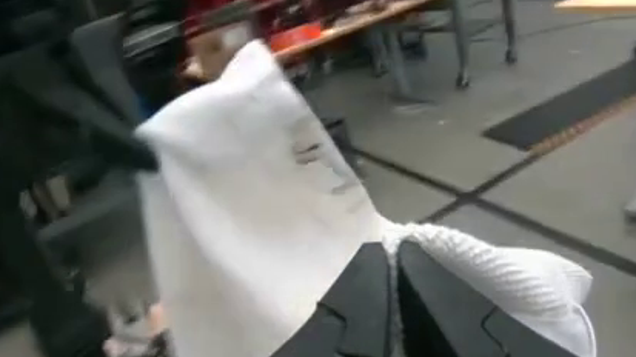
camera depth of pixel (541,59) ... 383.1 centimeters
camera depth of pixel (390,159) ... 308.8 centimeters
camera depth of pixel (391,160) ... 305.9 centimeters
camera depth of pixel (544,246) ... 196.3 centimeters
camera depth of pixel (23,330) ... 259.2 centimeters
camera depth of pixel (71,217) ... 335.3 centimeters
